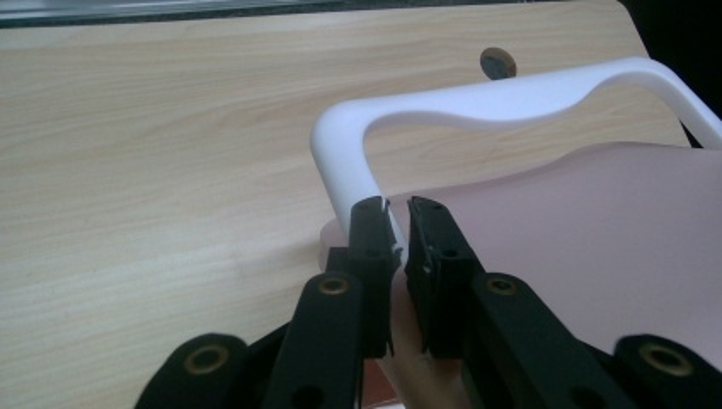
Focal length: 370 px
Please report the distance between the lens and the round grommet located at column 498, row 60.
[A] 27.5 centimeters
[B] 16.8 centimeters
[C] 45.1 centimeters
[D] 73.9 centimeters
C
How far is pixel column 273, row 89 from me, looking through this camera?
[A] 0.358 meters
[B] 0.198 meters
A
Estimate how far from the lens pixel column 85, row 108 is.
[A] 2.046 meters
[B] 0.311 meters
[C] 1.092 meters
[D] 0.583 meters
B
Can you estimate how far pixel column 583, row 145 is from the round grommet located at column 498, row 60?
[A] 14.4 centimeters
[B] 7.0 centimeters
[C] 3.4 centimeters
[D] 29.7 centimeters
A
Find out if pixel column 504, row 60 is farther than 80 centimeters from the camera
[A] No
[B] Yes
A
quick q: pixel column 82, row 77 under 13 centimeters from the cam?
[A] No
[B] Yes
A
